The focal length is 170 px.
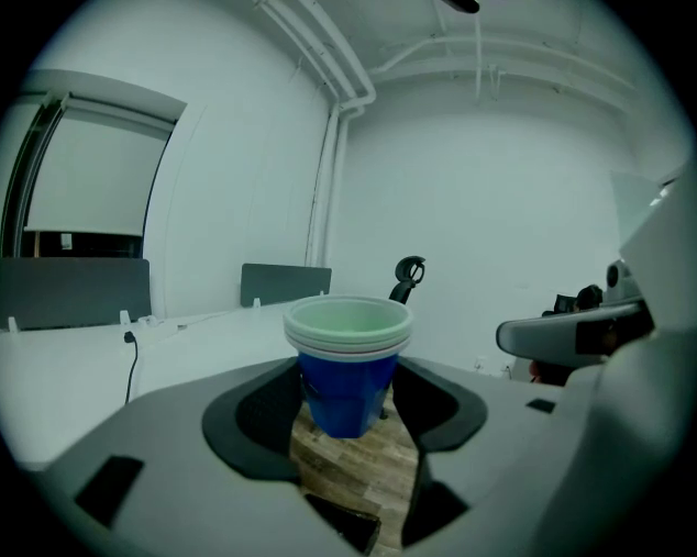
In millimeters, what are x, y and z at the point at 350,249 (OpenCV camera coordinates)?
(15, -270, 1544)

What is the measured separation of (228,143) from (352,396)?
3.835 ft

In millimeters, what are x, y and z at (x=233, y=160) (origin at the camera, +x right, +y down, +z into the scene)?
(-631, -648, 689)

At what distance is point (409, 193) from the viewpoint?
132.3cm

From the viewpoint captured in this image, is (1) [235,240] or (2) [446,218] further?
(2) [446,218]

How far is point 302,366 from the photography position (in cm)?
7.8

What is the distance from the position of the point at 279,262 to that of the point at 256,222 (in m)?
0.316

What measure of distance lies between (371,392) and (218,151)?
1.129 meters

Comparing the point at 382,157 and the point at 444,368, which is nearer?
the point at 444,368

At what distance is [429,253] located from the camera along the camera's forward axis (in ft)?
4.226

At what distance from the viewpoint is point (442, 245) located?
4.077 feet

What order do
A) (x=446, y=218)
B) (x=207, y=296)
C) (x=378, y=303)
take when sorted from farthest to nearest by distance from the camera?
(x=446, y=218) → (x=207, y=296) → (x=378, y=303)

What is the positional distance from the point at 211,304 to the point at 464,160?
2148mm

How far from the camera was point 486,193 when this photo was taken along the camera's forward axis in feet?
3.497

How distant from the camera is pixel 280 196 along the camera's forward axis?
1027mm

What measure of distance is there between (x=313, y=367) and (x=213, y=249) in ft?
3.101

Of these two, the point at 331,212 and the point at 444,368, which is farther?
the point at 331,212

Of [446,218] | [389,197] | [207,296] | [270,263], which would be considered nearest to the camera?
[207,296]

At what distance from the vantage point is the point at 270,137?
84.3cm

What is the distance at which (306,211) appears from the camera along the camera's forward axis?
1.270 m

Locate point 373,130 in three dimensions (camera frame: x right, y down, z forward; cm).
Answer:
(26.6, -159.3, 141.8)

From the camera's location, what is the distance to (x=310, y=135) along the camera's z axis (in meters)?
1.137

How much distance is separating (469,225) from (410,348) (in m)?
1.166
